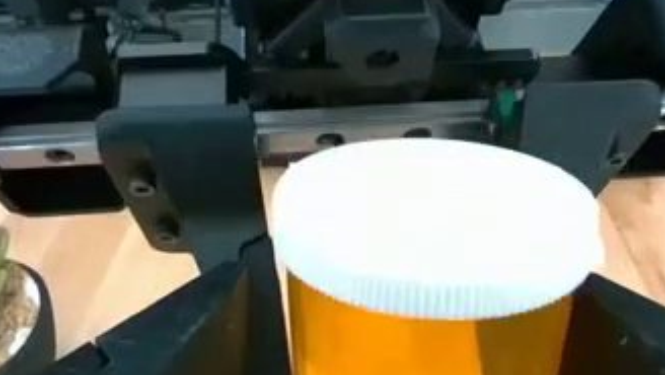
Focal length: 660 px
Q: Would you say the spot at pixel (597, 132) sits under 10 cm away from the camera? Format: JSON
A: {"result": false}
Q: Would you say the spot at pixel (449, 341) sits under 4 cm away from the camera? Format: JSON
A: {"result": false}
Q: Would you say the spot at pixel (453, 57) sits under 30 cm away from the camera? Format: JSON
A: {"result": true}
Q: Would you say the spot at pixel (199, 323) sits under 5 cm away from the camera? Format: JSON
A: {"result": false}
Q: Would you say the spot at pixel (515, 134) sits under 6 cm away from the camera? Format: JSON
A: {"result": false}
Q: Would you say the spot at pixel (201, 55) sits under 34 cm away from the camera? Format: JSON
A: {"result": true}
